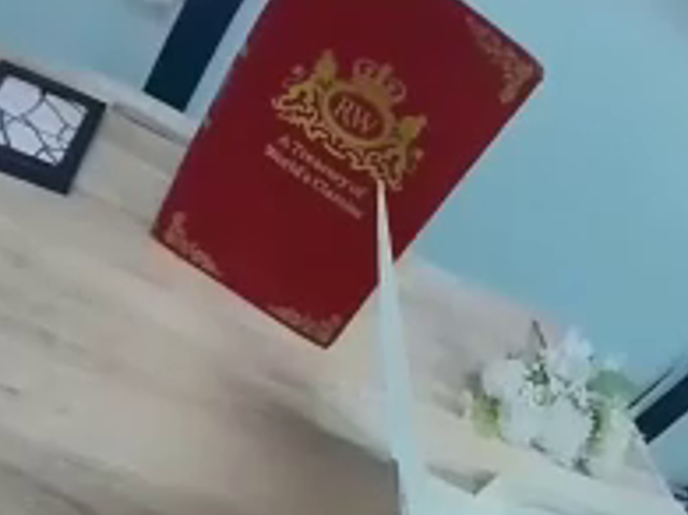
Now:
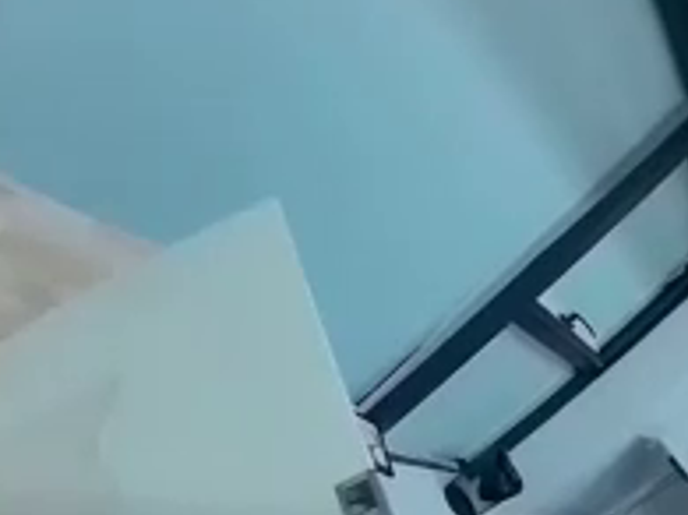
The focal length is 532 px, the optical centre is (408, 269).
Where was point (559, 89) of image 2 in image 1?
out of view
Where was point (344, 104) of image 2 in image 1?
[614, 153]
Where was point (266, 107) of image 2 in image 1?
[548, 161]
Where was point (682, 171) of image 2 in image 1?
out of view
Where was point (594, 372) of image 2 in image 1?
out of view
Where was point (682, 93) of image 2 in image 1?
out of view
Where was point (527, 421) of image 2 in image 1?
out of view
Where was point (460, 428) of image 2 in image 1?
out of view
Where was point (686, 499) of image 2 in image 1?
out of view
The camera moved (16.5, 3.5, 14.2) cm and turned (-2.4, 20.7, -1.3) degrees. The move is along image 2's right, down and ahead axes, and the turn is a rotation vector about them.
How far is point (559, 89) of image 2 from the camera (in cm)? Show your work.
Same point in image 1: out of view, so can't triangulate
Depth by eye ≈ 125.1 cm
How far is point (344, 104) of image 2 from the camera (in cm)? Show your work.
Same point in image 1: (614, 153)
Lens distortion: too large to triangulate
Depth by eye ≈ 103.8 cm
